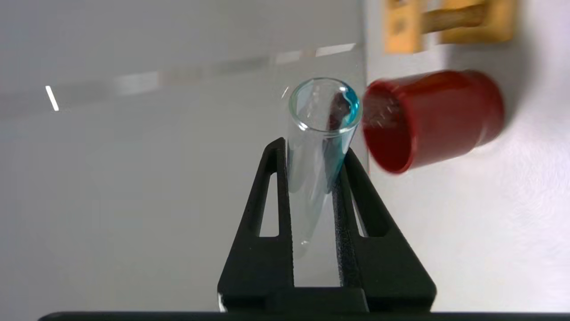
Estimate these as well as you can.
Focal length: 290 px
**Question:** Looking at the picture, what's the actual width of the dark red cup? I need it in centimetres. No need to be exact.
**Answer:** 7

